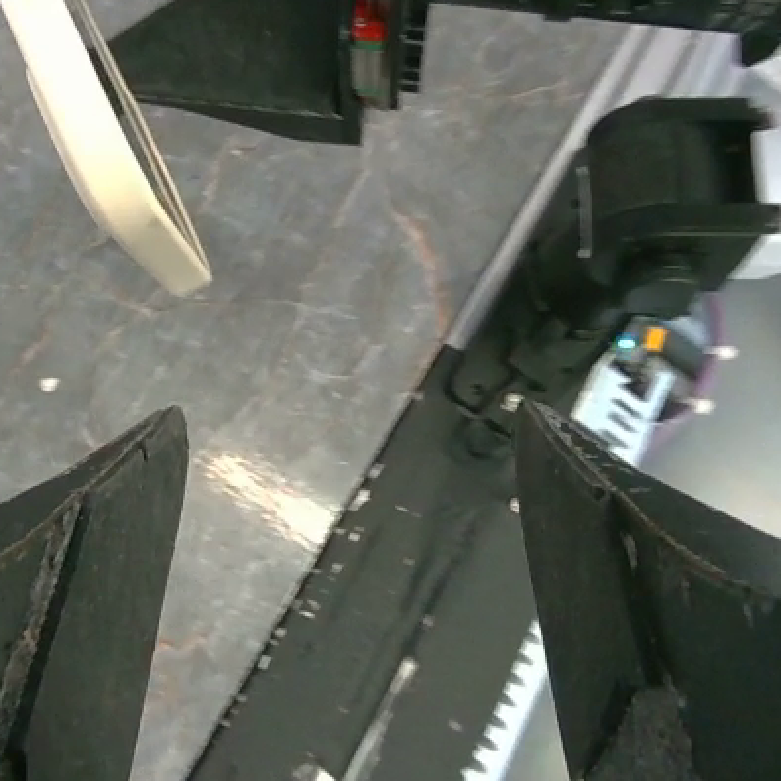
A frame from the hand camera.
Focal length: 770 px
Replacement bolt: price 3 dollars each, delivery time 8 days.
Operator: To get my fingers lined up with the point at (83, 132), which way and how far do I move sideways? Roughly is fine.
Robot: 52mm to the left.
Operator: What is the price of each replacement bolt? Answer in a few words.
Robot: 3 dollars
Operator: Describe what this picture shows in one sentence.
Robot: Two dark gripper fingers reach over a grey marbled surface, with black mechanical parts, a toothed white strip and a cream-coloured curved object in view.
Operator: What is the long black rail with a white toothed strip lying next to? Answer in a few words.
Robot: A grey marbled surface
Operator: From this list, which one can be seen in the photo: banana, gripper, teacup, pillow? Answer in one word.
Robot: Gripper
